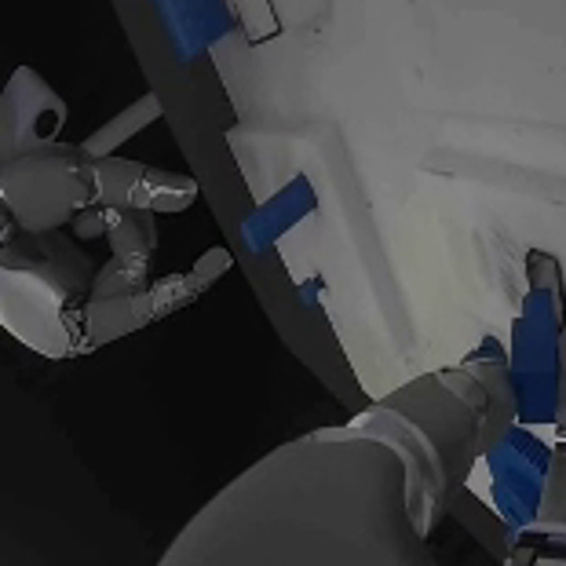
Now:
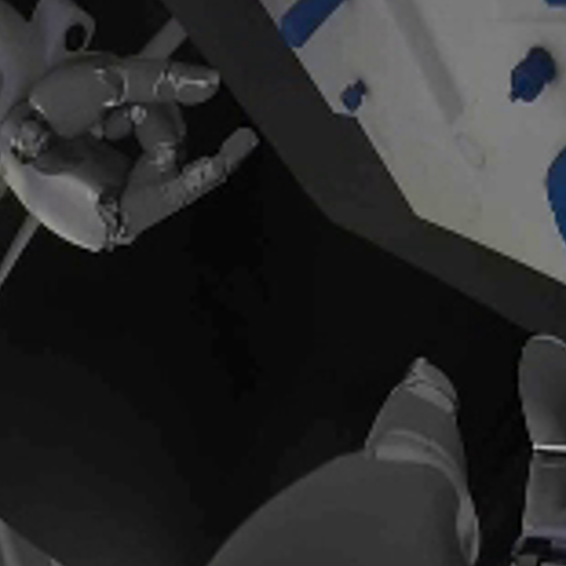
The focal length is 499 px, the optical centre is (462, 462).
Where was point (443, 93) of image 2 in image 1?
[397, 330]
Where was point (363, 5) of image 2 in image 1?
[329, 226]
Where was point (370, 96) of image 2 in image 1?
[329, 294]
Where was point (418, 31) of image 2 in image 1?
[379, 268]
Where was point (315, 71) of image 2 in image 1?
[280, 245]
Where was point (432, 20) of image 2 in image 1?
[395, 263]
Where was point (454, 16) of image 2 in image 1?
[416, 272]
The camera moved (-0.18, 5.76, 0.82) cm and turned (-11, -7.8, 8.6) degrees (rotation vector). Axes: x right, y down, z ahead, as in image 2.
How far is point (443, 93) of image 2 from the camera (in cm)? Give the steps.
In image 1: (397, 330)
Lens distortion: too large to triangulate
Depth ~ 24.3 cm
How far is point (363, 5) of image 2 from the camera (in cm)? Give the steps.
In image 1: (329, 226)
Lens distortion: too large to triangulate
Depth ~ 21.1 cm
